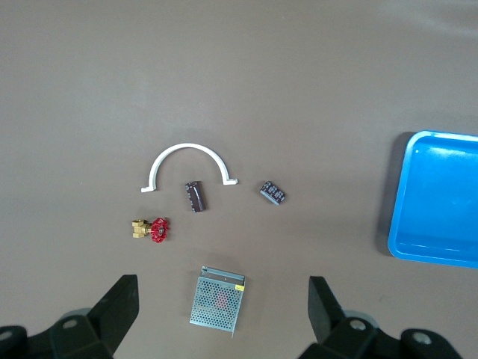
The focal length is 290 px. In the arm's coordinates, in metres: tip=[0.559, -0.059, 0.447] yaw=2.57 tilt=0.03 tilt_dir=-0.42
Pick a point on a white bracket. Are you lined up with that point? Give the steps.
White bracket: at (226, 181)
Going straight down, the gripper lands at: (243, 192)
Gap right in the picture ≈ -0.032 m
Gap up in the picture ≈ 0.026 m
Picture right, in the arm's axes = (cos(yaw), sin(yaw)) = (cos(2.57), sin(2.57)) = (-0.841, 0.541)
Picture up, in the arm's axes = (-sin(yaw), cos(yaw)) = (-0.541, -0.841)
Move = gap right × picture right + gap up × picture up = -0.032 × (-0.841, 0.541) + 0.026 × (-0.541, -0.841) = (0.013, -0.039) m
Goal = tip + move = (0.559, -0.059) + (0.013, -0.039) = (0.572, -0.098) m
Length of the move = √(0.013² + (-0.039)²) = 0.041 m
Lined up (within 0.02 m)? 0.041 ≥ 0.02, so no
